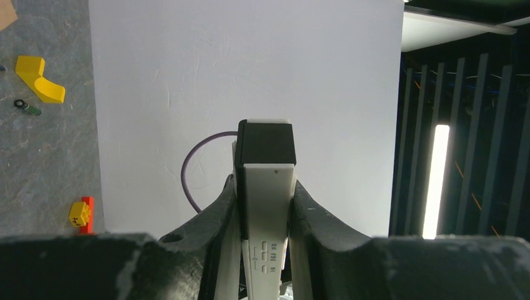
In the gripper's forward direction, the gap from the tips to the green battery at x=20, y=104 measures 17.6 cm.
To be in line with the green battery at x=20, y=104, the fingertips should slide 30.4 cm to the left.
